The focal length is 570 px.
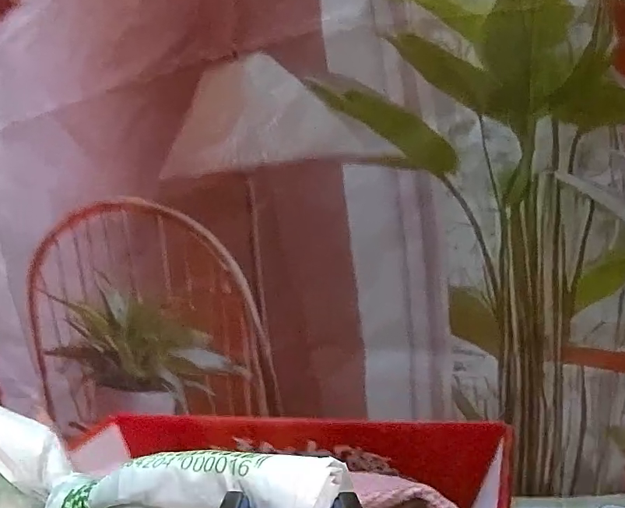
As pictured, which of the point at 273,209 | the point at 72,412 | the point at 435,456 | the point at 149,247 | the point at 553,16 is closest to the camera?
the point at 435,456

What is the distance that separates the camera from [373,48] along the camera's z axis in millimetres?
555

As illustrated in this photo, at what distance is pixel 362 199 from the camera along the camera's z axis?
0.585m

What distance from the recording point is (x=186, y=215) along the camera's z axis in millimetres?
674

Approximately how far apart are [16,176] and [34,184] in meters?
0.044

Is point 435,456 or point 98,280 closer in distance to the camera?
point 435,456

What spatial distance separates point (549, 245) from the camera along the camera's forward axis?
1.673 feet

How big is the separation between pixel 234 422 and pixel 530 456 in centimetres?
32.1

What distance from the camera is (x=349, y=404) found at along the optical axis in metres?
0.625

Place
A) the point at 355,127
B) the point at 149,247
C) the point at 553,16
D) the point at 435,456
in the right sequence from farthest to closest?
the point at 149,247 → the point at 355,127 → the point at 553,16 → the point at 435,456

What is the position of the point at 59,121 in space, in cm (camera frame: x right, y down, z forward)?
(-34.1, -19.4, 73.6)

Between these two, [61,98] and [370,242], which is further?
[61,98]

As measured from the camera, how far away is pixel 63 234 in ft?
2.500

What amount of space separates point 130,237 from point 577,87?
54.0 cm

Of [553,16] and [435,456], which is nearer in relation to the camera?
[435,456]

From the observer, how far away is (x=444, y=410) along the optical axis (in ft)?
1.901

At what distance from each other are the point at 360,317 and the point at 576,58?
34.3 cm

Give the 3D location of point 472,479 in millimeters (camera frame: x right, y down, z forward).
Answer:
(106, 142, 346)

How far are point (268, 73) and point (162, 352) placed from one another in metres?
0.370

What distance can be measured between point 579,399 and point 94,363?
629 millimetres

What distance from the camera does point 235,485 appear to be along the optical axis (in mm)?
130

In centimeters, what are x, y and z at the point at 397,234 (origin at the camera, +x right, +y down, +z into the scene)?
(8.4, -2.0, 57.6)

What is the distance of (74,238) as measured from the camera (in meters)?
0.755
